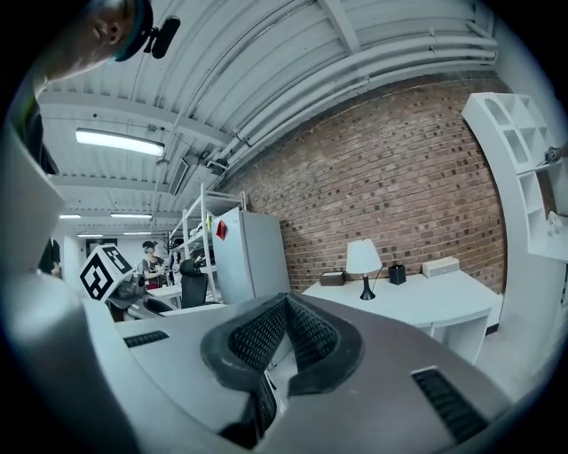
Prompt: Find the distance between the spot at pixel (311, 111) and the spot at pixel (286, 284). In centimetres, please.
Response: Around 186.5 cm, point to point.

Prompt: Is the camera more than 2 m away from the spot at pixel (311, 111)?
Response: No

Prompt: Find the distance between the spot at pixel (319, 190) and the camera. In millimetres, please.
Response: 1268 mm.

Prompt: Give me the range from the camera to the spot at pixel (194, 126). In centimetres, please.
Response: The spot at pixel (194, 126) sits about 127.2 cm away.

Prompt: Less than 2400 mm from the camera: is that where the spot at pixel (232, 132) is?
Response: Yes

